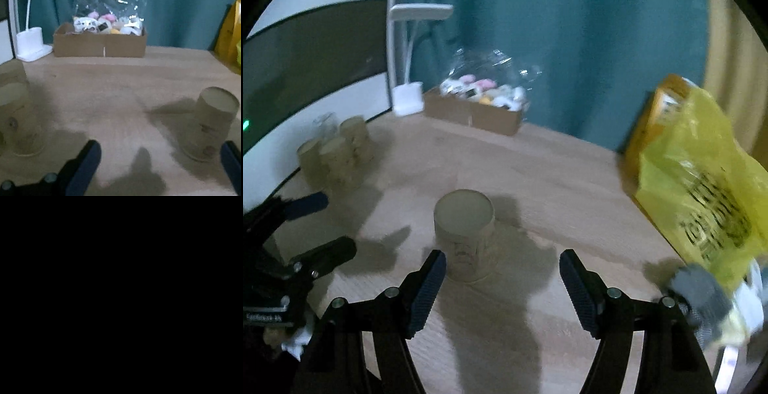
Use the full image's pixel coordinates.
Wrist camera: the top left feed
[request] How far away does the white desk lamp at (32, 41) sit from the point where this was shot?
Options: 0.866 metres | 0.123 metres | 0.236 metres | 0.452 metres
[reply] 0.452 metres
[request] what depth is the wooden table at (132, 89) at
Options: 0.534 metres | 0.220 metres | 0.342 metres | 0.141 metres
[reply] 0.342 metres
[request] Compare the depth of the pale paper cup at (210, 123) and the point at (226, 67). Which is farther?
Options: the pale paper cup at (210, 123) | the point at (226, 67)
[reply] the point at (226, 67)
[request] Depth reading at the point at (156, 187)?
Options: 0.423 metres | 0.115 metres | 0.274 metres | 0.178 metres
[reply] 0.178 metres
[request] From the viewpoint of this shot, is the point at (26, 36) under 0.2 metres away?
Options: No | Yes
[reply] No
